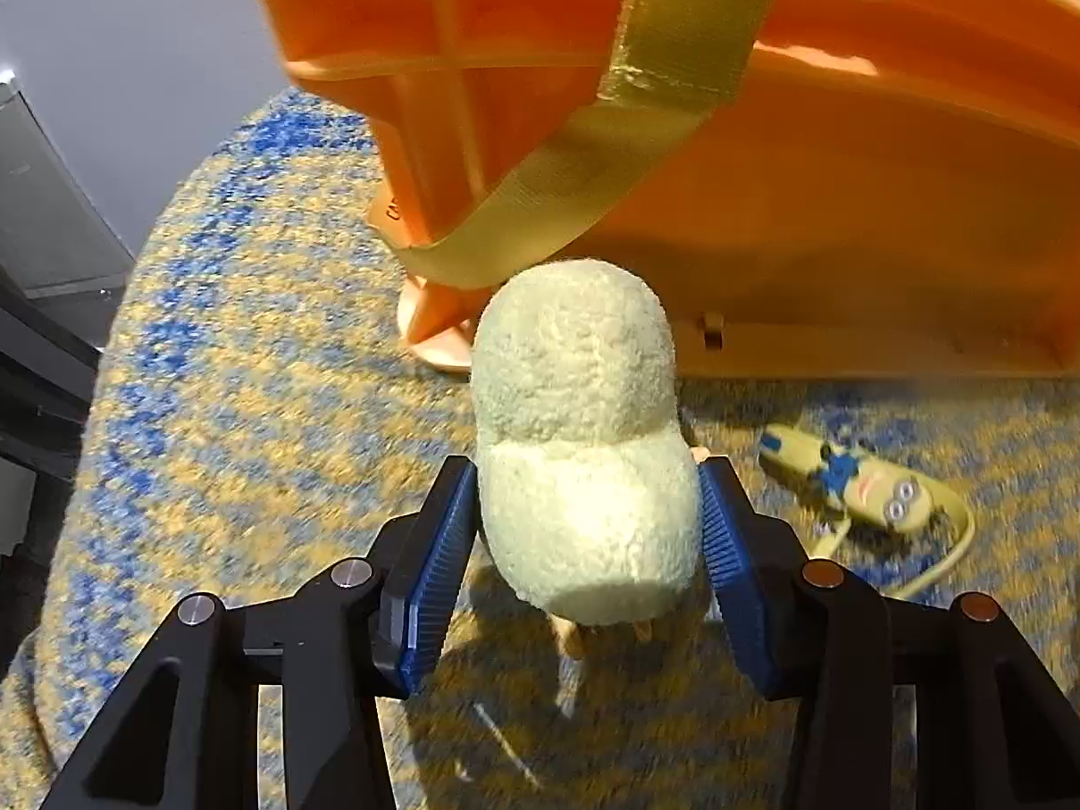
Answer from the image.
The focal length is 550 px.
Measured from the camera, the closer of the pale yellow plush and the yellow-and-blue woven cloth is the pale yellow plush.
The pale yellow plush is roughly 1.6 inches across.
